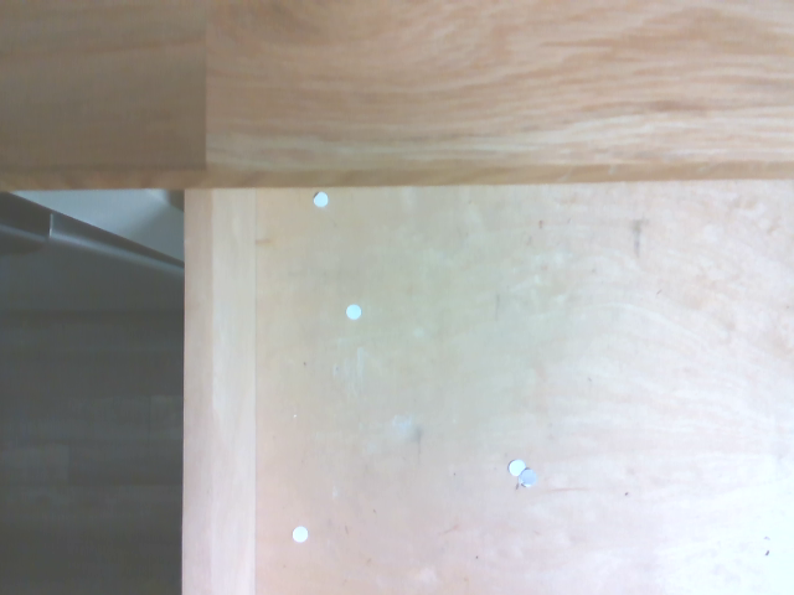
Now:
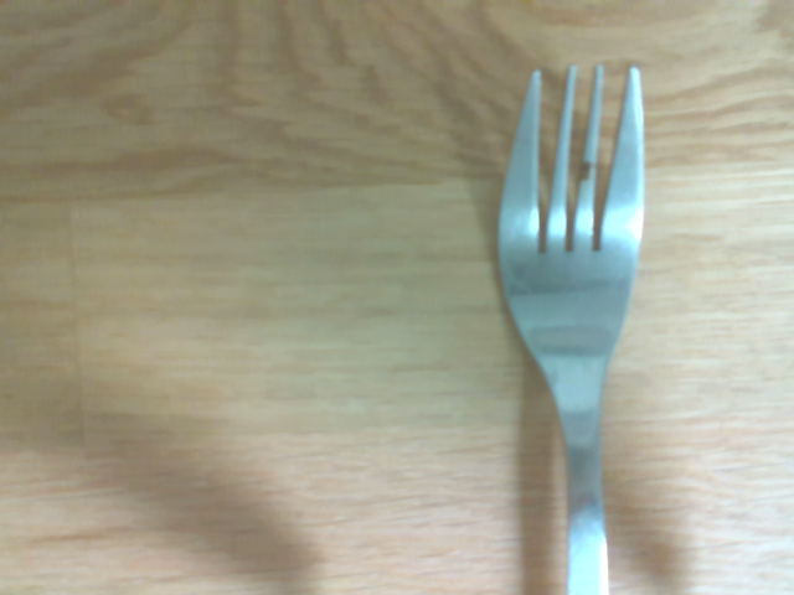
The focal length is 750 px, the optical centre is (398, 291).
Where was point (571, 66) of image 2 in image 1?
out of view
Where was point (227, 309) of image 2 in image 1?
out of view
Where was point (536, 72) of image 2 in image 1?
out of view
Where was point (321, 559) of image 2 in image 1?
out of view
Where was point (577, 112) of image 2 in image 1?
out of view
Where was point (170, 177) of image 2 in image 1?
out of view
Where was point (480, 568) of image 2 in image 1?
out of view
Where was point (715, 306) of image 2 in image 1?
out of view
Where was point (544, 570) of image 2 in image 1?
out of view
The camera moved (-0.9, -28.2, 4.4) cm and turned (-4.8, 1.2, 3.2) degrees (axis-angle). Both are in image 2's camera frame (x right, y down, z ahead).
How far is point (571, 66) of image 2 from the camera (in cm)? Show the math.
Match in image 1: out of view, so can't triangulate
Depth: about 15.2 cm
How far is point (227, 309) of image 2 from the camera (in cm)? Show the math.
Match in image 1: out of view, so can't triangulate
Depth: about 15.3 cm
